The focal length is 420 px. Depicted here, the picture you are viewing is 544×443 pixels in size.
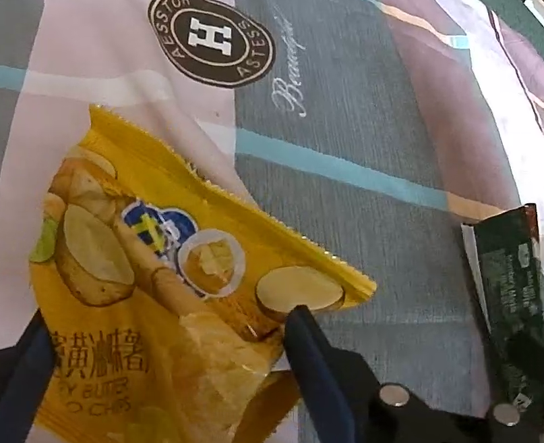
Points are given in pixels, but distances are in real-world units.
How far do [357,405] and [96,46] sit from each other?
7.63 inches

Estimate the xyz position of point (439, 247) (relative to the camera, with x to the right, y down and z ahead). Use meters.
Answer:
(0.105, 0.016, 0.243)

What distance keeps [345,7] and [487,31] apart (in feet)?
1.020

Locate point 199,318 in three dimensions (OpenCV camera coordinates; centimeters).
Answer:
(-1.8, 2.5, 10.3)

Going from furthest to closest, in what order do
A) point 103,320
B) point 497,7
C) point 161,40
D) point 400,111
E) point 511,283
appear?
point 497,7
point 400,111
point 511,283
point 161,40
point 103,320

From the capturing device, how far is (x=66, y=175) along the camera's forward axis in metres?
0.103

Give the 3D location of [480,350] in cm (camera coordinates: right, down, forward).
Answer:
(13.5, 7.8, 22.8)

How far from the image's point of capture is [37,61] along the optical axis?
0.545ft

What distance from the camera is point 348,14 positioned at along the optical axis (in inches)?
12.31

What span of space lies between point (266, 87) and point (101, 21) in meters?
0.099

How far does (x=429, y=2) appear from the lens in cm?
41.9

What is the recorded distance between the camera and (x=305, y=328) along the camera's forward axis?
10.5cm

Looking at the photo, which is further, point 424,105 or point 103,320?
point 424,105

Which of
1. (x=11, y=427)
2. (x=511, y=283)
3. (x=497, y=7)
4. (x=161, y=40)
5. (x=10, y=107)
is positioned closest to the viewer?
(x=11, y=427)

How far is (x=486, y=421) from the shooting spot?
0.074 metres

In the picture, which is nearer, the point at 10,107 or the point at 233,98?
the point at 10,107

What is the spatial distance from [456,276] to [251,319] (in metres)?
0.177

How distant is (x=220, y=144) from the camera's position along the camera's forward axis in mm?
196

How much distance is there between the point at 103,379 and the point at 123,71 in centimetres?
14.6

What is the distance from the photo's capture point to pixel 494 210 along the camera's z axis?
293 mm

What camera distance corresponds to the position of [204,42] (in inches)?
8.74

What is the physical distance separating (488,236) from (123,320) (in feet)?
0.736
